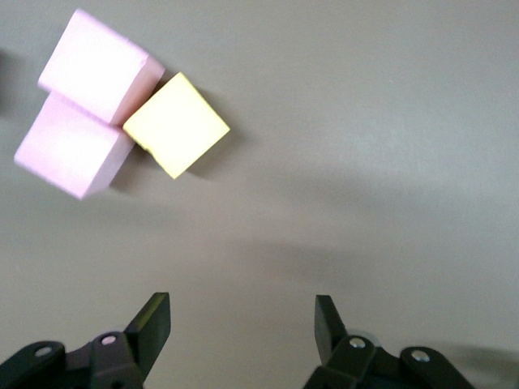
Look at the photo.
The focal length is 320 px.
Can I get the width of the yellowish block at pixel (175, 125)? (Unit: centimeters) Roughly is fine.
That'd be about 6 centimeters.
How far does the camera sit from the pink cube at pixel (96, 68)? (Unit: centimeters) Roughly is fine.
Maybe 24 centimeters.
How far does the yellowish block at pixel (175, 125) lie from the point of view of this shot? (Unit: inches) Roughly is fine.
Roughly 10 inches.
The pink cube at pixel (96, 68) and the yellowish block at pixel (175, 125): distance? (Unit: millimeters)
roughly 72 millimeters
